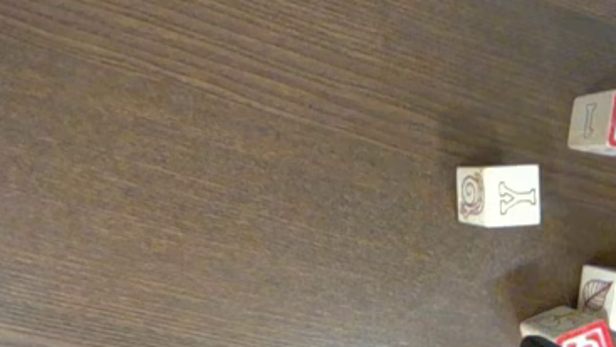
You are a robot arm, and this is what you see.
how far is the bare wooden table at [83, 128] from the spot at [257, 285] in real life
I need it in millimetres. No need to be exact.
122 millimetres.
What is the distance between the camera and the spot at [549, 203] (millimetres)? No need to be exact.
325 millimetres.
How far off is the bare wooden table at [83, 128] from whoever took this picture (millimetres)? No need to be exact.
268 millimetres.
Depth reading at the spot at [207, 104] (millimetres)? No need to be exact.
282 millimetres.
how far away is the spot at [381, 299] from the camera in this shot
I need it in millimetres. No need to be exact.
304 millimetres.
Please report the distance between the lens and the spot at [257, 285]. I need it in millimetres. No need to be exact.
289 millimetres.
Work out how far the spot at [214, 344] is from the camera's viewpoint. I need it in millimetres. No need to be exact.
284 millimetres.
